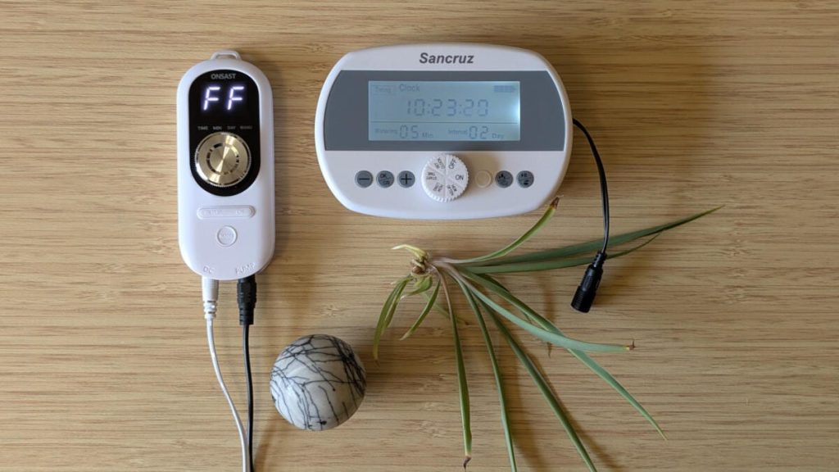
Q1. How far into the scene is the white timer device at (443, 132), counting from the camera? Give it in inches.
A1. Roughly 20.8in.

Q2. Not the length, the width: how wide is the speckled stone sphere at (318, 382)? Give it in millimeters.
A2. 53mm wide.

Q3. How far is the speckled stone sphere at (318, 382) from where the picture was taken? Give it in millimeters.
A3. I'd say 502mm.

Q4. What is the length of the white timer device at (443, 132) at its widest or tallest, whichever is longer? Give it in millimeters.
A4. Roughly 146mm.

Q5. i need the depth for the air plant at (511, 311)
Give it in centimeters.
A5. That's 55.7cm.

